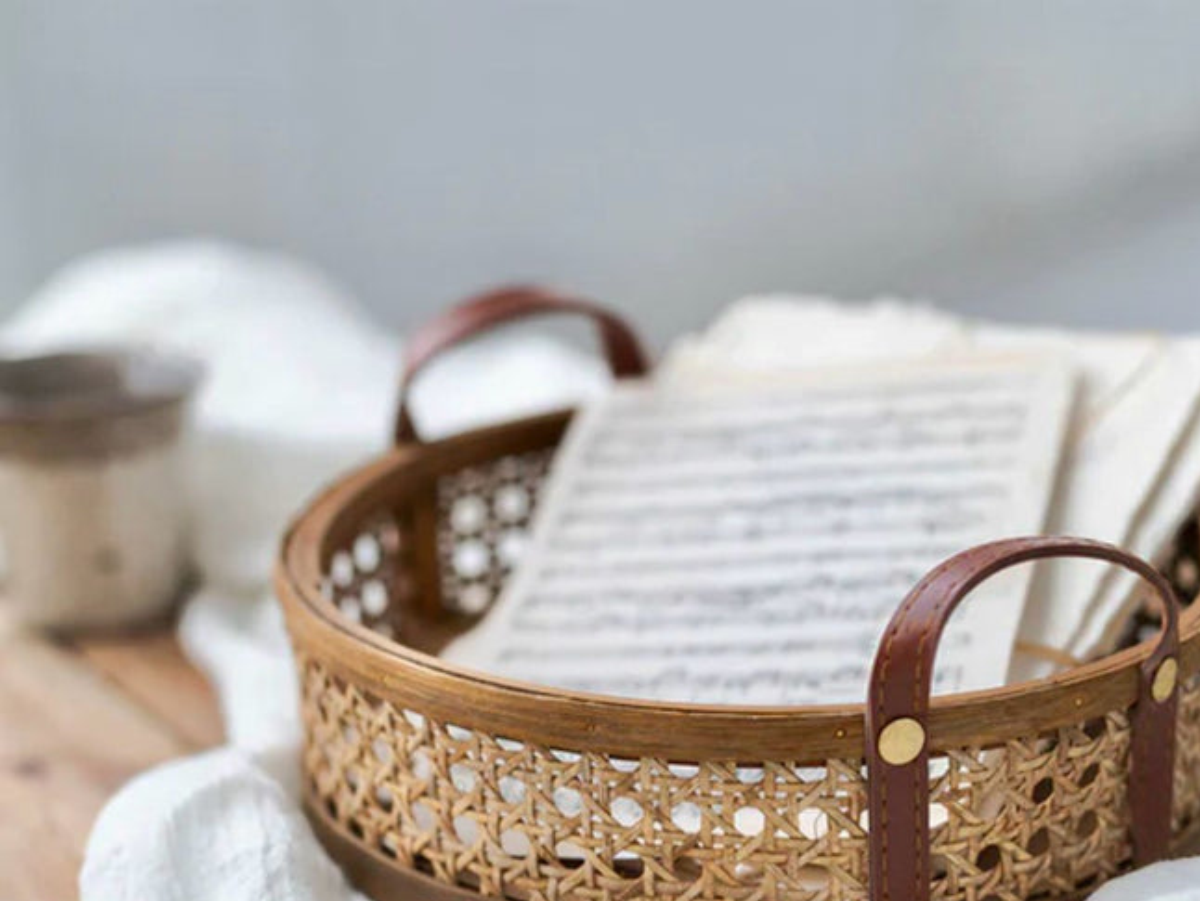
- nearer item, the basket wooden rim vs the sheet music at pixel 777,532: basket wooden rim
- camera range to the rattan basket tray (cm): 81.9
